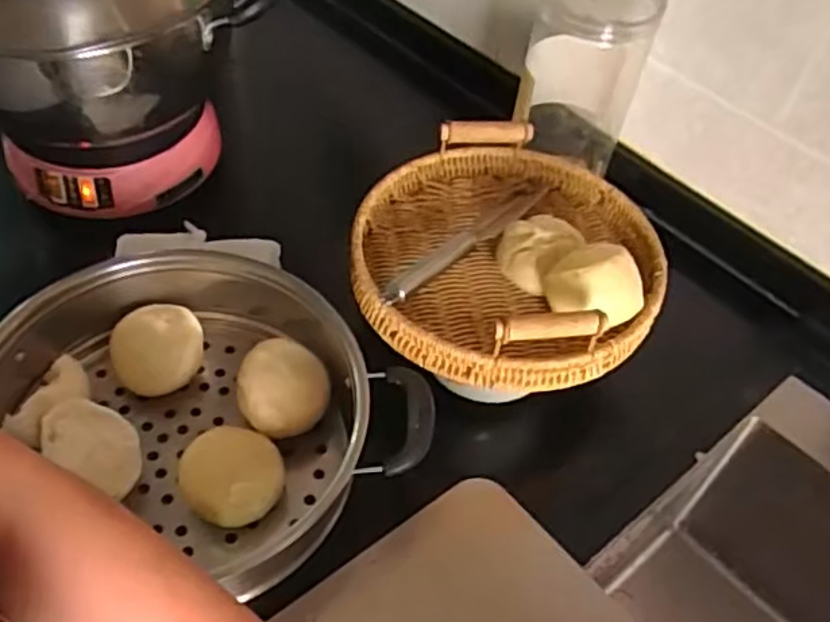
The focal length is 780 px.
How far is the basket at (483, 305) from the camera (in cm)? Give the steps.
Edges: (349, 260), (667, 262)
True size ≈ 24.0 cm
Size in the image = √((667 - 349)² + (262 - 260)²) = 318 px
Distance = focal length × true size / size in the image = 780 × 24.0 / 318 = 58.9 cm
